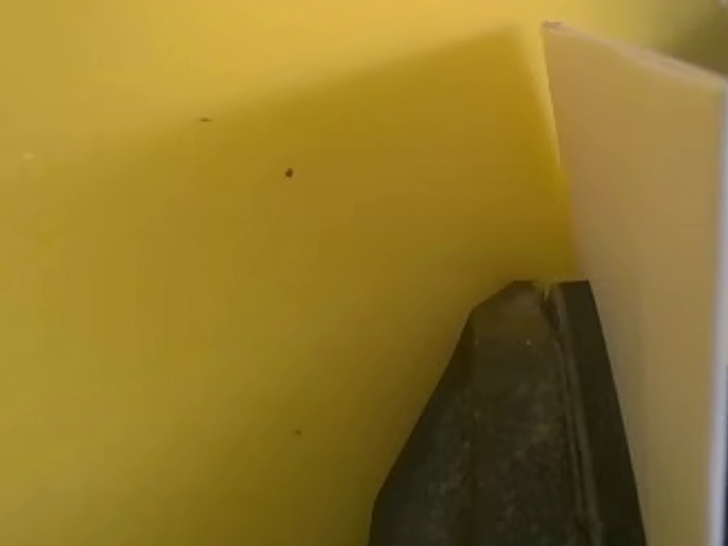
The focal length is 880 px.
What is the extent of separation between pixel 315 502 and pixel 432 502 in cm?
1.9

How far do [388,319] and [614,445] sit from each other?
0.096 ft

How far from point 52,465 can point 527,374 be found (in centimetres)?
3.6

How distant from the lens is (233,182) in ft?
0.26

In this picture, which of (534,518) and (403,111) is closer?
(534,518)

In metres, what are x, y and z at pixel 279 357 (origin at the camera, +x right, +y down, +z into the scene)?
(-0.007, 0.007, 0.080)

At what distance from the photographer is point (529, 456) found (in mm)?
64

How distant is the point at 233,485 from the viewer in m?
0.08

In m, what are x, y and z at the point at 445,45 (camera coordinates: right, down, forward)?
(0.009, -0.026, 0.098)

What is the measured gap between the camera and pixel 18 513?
6.7cm

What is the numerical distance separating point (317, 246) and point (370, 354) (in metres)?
0.01

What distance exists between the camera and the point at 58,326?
0.227 feet

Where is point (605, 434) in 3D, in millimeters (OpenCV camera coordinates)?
(18, 12, 65)

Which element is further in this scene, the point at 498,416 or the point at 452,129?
the point at 452,129

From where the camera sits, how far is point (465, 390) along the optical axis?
0.07 metres

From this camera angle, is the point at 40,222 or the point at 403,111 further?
the point at 403,111

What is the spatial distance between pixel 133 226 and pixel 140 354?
1.0cm

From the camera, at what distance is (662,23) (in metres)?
0.14

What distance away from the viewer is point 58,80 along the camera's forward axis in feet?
0.23

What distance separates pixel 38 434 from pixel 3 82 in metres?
0.03

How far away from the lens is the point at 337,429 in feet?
0.27
